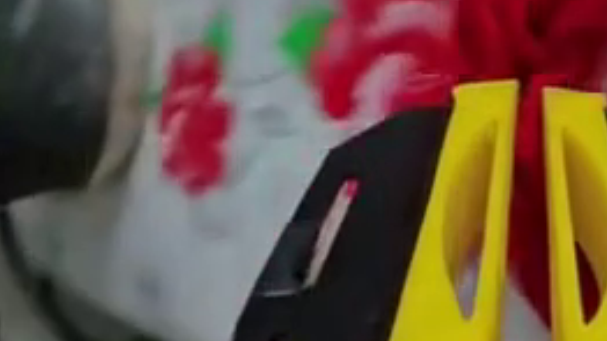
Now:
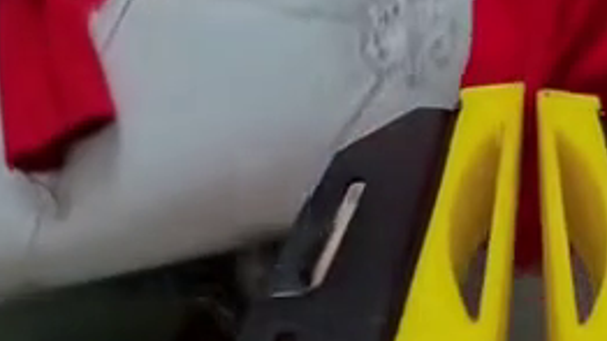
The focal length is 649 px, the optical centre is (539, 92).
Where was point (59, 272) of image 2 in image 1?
out of view
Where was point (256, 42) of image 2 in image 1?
out of view
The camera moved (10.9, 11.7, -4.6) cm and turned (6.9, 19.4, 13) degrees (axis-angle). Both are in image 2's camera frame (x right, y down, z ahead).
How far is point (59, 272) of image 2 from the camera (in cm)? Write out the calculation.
Match in image 1: out of view, so can't triangulate
Estimated depth ≈ 24.7 cm
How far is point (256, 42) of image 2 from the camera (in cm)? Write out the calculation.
Match in image 1: out of view, so can't triangulate
Estimated depth ≈ 20.7 cm
